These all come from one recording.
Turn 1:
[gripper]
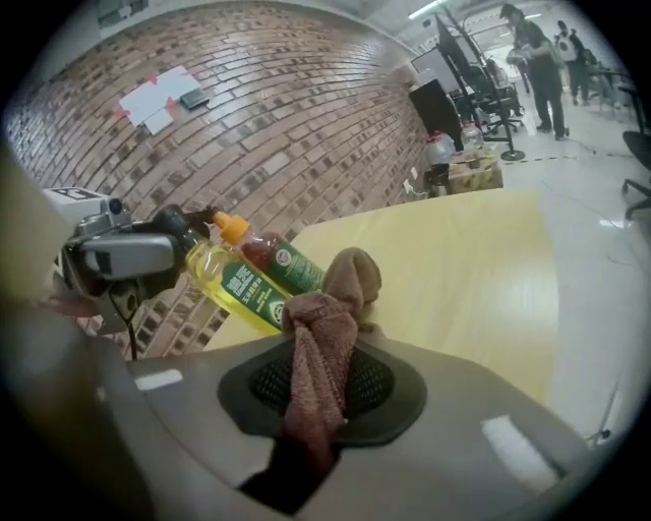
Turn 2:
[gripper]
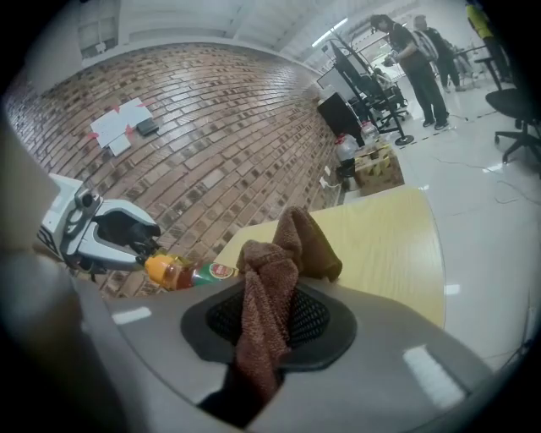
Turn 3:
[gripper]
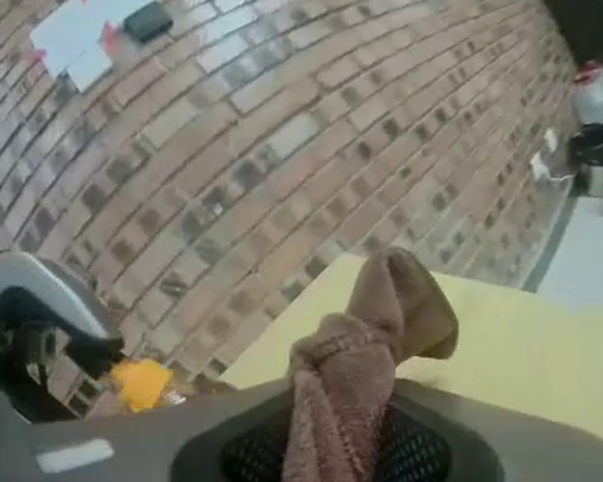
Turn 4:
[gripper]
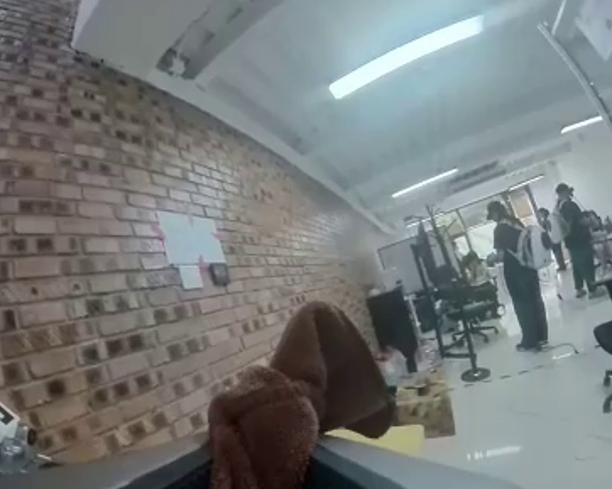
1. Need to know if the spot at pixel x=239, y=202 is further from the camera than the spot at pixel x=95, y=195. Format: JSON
{"value": true}
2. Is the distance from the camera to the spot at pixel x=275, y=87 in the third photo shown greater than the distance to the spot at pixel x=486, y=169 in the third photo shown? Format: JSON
{"value": false}
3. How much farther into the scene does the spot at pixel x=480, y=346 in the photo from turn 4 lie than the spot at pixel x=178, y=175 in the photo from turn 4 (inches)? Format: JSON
{"value_in": 71.3}
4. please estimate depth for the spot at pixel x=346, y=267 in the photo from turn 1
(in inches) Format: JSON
{"value_in": 4.3}
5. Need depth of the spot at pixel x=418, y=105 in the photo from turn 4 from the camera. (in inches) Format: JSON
{"value_in": 116.0}
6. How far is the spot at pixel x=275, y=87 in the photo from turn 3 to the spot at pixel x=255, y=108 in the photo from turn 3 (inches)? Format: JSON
{"value_in": 2.7}
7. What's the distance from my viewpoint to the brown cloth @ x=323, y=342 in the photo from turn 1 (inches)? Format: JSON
{"value_in": 3.0}
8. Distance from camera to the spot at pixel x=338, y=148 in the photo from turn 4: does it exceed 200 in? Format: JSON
{"value": false}
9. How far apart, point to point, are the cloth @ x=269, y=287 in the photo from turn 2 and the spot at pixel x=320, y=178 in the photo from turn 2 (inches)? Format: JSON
{"value_in": 49.9}
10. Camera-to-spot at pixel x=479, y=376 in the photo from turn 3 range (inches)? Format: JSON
{"value_in": 5.0}
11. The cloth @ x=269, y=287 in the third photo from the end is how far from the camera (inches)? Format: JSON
{"value_in": 3.1}
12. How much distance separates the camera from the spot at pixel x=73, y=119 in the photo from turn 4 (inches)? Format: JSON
{"value_in": 27.2}
